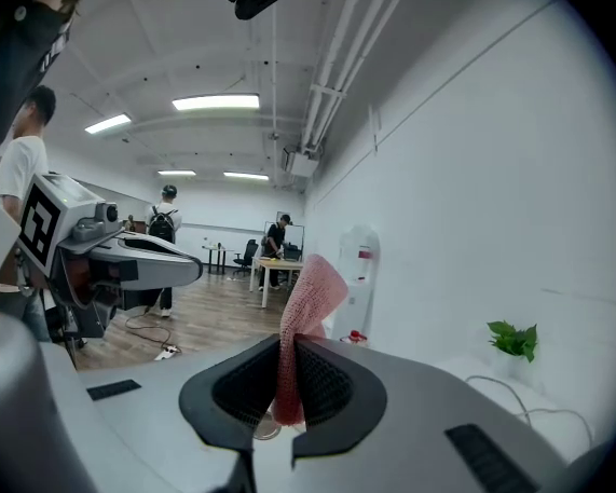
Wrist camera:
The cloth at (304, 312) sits 11 cm from the camera.
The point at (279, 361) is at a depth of 9 cm.
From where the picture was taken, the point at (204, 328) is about 160 cm away.
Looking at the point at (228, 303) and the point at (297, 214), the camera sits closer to the point at (228, 303).
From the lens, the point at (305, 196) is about 518 cm away.
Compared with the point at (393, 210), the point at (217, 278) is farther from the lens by 254 cm.
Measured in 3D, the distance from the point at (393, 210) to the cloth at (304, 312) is 128 cm.
